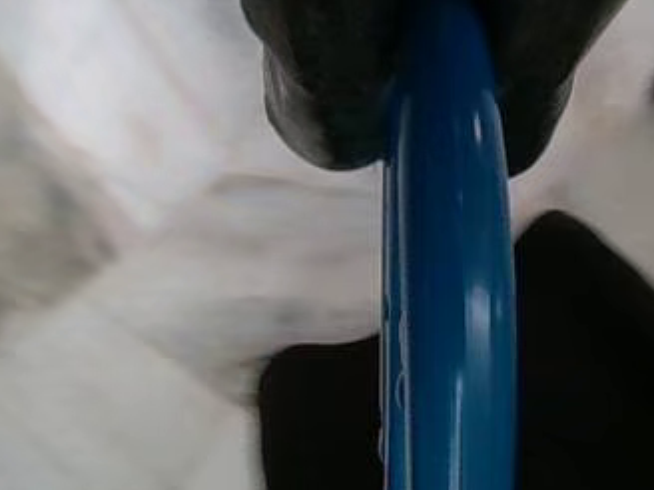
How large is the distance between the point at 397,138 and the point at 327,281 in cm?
81.1

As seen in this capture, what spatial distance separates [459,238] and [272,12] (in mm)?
25

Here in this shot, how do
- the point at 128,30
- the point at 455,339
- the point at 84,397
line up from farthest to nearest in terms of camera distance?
the point at 84,397, the point at 128,30, the point at 455,339

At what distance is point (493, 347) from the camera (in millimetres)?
65

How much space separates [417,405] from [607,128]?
80.2 centimetres

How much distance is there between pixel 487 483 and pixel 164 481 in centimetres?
98.8

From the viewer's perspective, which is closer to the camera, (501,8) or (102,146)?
(501,8)

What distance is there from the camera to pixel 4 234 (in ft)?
2.65

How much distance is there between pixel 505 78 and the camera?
69 mm

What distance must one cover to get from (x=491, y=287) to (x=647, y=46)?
0.79 m

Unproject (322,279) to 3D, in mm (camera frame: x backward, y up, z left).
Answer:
(-872, -37, 4)

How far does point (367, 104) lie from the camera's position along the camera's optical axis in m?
0.07

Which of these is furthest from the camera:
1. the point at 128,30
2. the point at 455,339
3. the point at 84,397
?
the point at 84,397

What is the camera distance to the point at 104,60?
0.72 metres

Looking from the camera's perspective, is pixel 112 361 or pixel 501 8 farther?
pixel 112 361

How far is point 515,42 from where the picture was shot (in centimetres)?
6.7

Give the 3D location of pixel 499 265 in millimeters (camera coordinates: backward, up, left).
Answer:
(-65, -2, -14)

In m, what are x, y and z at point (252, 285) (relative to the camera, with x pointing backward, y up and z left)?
(-0.866, -0.043, 0.079)

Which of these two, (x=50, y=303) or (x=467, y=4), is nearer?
(x=467, y=4)

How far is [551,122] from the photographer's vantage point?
84 millimetres

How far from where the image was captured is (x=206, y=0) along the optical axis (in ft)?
2.29

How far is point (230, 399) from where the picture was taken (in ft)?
3.08
